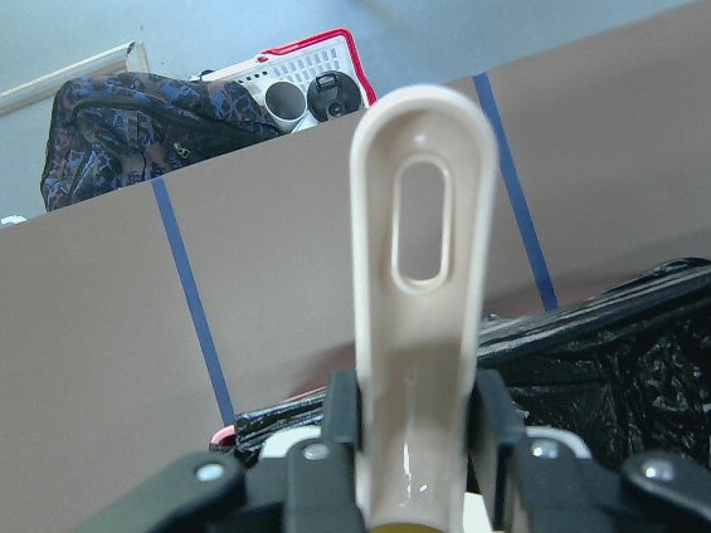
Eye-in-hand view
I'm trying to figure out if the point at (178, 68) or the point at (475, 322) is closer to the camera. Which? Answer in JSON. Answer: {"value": "point at (475, 322)"}
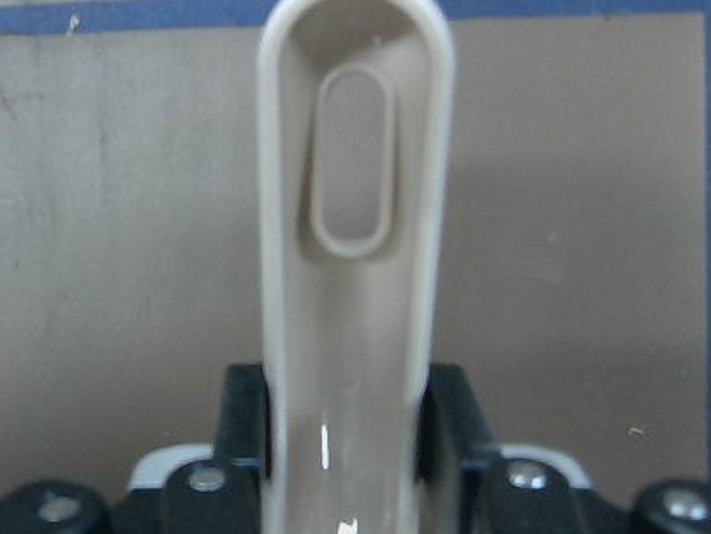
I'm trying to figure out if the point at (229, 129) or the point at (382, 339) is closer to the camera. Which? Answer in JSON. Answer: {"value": "point at (382, 339)"}
